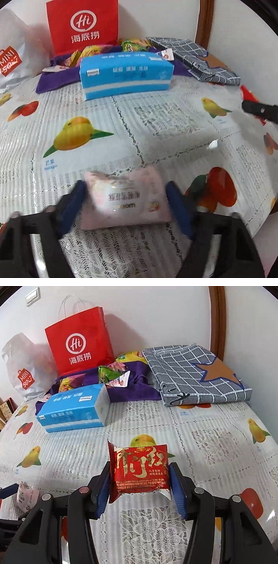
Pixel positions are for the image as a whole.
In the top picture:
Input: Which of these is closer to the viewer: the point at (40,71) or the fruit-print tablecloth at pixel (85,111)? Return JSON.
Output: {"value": "fruit-print tablecloth at pixel (85,111)"}
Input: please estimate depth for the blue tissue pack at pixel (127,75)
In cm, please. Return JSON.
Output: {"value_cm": 19.0}
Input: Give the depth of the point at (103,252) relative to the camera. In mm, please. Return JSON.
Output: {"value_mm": 75}
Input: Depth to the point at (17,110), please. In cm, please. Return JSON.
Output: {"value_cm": 18.5}
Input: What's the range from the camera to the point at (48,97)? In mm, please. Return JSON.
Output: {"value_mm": 211}
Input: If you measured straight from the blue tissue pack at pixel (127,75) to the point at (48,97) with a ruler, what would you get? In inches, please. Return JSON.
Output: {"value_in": 6.4}
